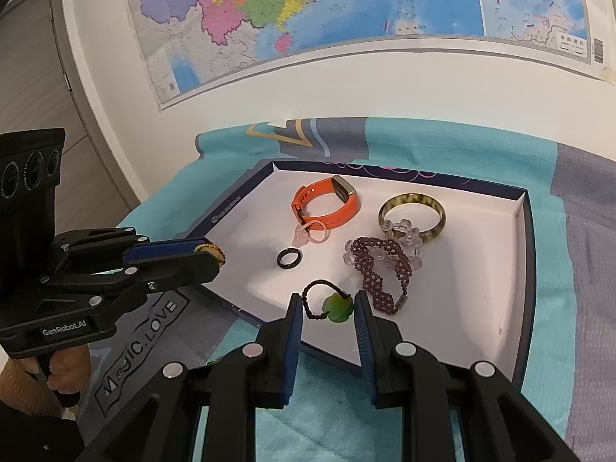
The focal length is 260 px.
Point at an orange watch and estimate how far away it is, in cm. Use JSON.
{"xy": [336, 185], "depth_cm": 27.0}
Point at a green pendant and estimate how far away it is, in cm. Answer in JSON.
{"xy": [338, 307], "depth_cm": 12.1}
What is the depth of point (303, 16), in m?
0.268
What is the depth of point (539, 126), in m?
0.213
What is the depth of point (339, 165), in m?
0.282
